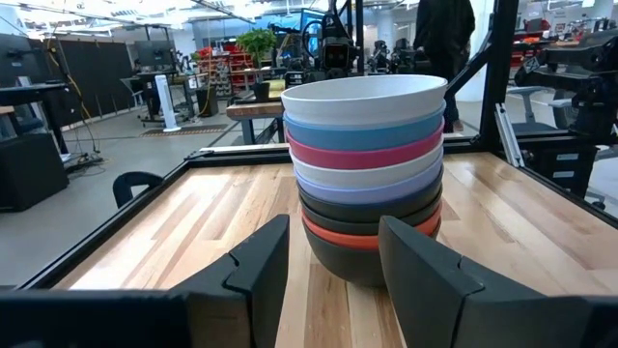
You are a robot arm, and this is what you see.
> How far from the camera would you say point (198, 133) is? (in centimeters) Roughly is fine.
527 cm
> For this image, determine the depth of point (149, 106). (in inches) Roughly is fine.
239 in
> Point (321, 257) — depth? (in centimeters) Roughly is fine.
31 cm
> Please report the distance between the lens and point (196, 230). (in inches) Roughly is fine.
20 in
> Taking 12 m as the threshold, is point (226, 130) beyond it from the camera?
Nope
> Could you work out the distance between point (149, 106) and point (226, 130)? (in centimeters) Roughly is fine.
199 cm
